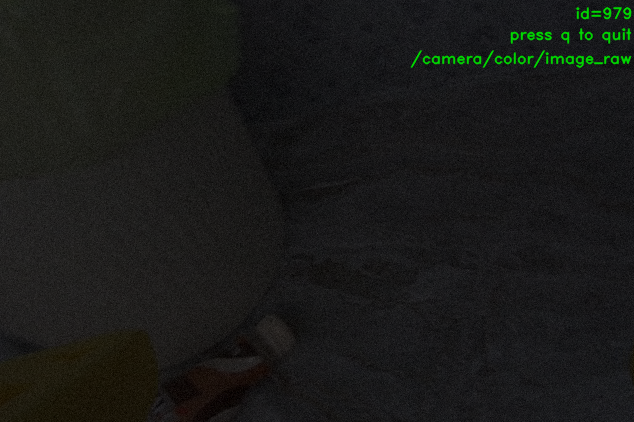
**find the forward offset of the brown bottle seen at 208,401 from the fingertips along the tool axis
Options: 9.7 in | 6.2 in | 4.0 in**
6.2 in

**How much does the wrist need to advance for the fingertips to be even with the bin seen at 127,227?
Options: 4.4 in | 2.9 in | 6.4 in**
6.4 in

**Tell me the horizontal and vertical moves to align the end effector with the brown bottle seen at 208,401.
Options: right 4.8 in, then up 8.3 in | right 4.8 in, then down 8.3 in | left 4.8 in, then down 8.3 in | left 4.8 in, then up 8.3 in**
left 4.8 in, then down 8.3 in

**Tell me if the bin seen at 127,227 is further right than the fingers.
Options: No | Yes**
No

